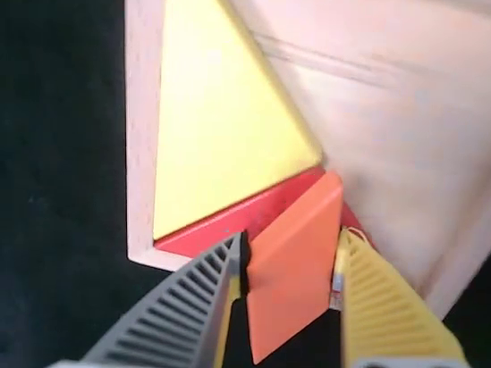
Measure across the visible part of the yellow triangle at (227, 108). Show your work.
Actual size: about 4.1 cm
Endpoints: (160, 105), (297, 112)
Size in the image = sqrt((297 - 160)^2 + (112 - 105)^2) = 137 px
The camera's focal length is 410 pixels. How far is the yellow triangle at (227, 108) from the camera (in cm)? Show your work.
Depth = focal length * actual size / size in the image = 410 * 4.1 / 137 = 12.3 cm
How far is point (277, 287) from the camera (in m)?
0.13
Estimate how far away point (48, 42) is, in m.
0.12
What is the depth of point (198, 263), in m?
0.11
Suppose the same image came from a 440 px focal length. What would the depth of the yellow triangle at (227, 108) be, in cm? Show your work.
Depth = focal length * actual size / size in the image = 440 * 4.1 / 137 = 13.2 cm
